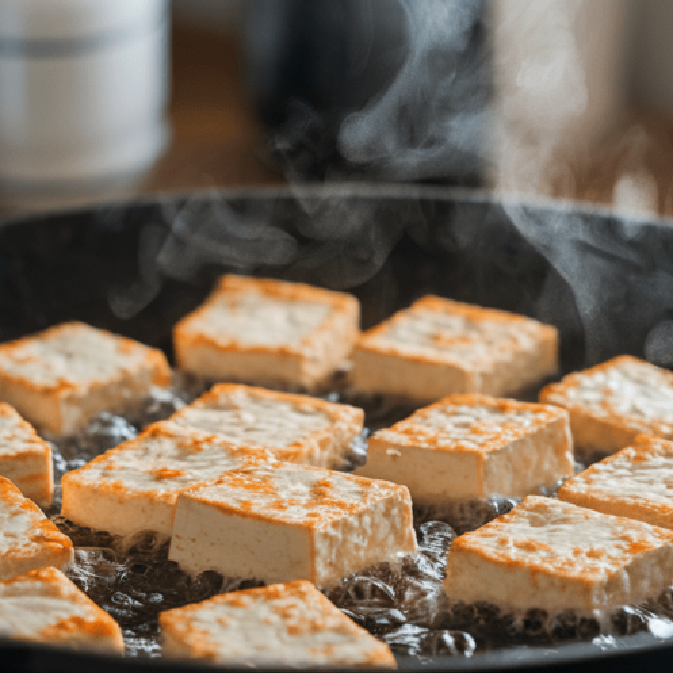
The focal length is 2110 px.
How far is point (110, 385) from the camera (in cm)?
53.0
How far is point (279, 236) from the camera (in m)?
0.629
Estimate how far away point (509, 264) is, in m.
0.618
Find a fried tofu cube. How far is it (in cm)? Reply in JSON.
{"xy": [290, 524], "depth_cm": 43.4}
